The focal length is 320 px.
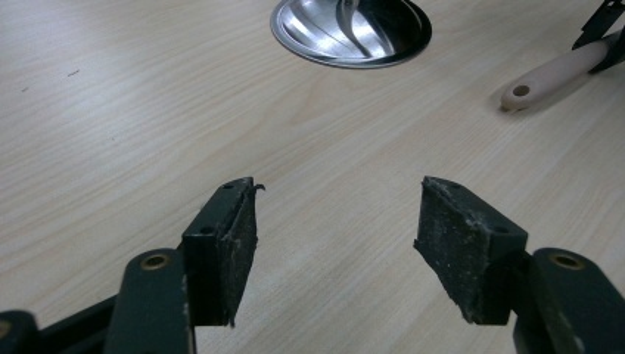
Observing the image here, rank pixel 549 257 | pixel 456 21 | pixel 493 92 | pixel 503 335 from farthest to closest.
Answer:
pixel 456 21 > pixel 493 92 > pixel 503 335 > pixel 549 257

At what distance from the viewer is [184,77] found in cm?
24.1

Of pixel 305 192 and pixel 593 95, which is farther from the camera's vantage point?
pixel 593 95

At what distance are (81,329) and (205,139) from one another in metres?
0.153

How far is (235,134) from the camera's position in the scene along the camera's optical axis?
0.673 feet

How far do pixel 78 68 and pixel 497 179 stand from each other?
307 mm

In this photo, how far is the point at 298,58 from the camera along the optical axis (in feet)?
0.863

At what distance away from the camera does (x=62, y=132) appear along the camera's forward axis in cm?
20.0

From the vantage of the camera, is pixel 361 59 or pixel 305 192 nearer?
pixel 305 192

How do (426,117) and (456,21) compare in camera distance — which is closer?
(426,117)

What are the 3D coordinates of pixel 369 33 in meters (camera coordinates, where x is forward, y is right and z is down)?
(0.282, 0.052, -0.127)

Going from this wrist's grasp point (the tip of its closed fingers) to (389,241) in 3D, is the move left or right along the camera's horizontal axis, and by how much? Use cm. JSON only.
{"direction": "right", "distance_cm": 3.0}

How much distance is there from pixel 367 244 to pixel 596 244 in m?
0.123

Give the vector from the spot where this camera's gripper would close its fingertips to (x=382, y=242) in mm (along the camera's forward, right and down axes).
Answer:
(51, 26, 27)

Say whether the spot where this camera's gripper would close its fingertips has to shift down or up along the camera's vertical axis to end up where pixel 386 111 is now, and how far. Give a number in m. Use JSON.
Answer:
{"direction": "up", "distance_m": 0.053}

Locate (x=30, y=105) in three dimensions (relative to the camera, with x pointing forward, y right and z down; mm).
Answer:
(214, -190, -48)

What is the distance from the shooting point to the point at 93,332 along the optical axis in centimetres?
6.1

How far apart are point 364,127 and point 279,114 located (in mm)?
59

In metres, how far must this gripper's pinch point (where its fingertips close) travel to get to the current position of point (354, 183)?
0.075

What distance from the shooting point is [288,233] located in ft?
0.538

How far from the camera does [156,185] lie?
0.586 feet

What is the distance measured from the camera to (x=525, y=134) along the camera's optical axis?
219 mm

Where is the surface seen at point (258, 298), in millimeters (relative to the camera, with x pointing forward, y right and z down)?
(143, -24, 55)

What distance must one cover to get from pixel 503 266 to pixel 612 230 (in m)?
0.165

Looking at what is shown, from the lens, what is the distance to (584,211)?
0.181 meters

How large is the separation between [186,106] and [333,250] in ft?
0.467

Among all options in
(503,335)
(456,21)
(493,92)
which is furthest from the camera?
(456,21)
